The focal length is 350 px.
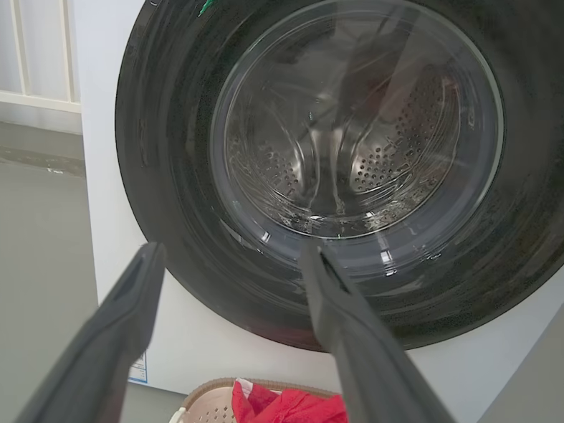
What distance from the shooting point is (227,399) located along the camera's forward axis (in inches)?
17.62

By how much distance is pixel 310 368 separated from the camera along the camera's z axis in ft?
1.611

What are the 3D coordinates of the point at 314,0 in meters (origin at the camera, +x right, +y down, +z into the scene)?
(0.028, -0.174, 0.279)

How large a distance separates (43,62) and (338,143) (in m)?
1.135

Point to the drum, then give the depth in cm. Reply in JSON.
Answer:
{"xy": [357, 152], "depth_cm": 37.5}

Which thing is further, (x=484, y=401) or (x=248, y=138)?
(x=484, y=401)

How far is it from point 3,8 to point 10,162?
495mm

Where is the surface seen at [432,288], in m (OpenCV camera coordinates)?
(0.155, 0.079, 0.384)

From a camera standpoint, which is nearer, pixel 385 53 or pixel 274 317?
pixel 385 53

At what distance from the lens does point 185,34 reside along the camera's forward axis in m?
0.280

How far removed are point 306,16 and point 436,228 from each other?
261 millimetres

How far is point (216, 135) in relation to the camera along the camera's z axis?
362 millimetres

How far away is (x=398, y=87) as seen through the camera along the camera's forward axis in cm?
33.6

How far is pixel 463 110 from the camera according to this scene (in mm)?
335

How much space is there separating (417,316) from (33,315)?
664 mm

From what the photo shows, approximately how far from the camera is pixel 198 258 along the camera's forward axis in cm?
38.2

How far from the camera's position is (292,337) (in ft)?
1.369
